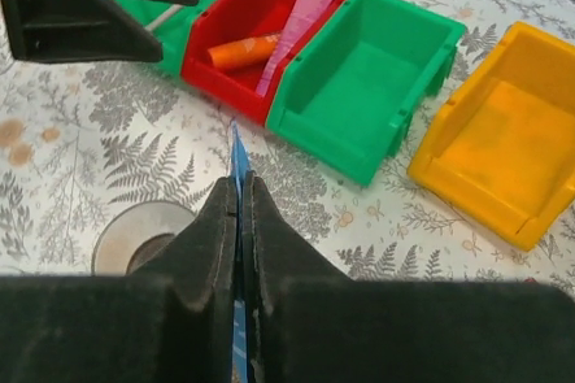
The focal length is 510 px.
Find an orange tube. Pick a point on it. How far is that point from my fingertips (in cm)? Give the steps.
Where the fingertips would meet: at (242, 187), depth: about 14.9 cm
Orange tube: at (248, 51), depth: about 56.5 cm
Ahead = object depth - fingertip depth = 56.5 - 14.9 = 41.6 cm
Right of the fingertips: about 0.3 cm
Down from the fingertips: about -9.6 cm
Distance = sqrt(ahead^2 + right^2 + down^2) = sqrt(41.6^2 + 0.3^2 + (-9.6)^2) = 42.7 cm
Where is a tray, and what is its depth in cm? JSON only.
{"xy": [510, 148], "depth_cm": 49.7}
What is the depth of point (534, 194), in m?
0.468
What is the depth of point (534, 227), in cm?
40.9
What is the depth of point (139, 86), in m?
0.609
